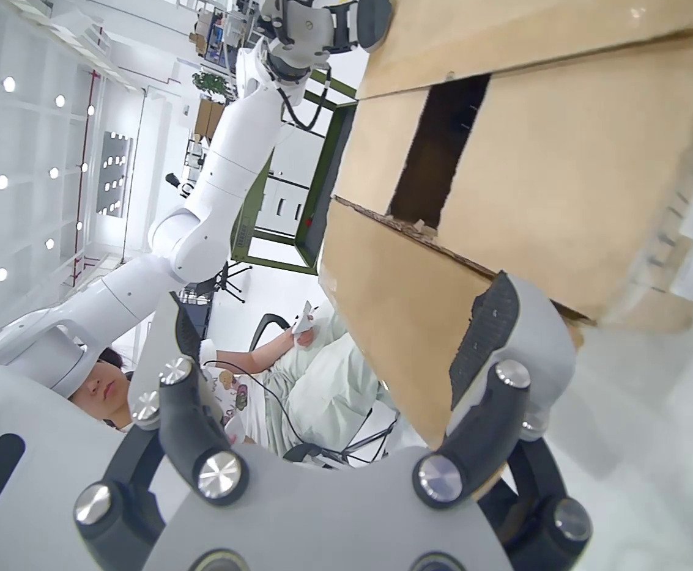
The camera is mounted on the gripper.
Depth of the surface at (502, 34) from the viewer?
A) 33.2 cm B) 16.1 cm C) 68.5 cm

B

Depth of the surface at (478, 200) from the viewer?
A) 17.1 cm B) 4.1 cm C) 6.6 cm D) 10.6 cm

A

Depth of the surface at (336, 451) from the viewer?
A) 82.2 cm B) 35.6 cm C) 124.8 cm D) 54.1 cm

A

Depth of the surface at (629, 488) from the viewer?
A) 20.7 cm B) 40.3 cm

A

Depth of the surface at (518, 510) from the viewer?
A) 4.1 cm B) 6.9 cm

B

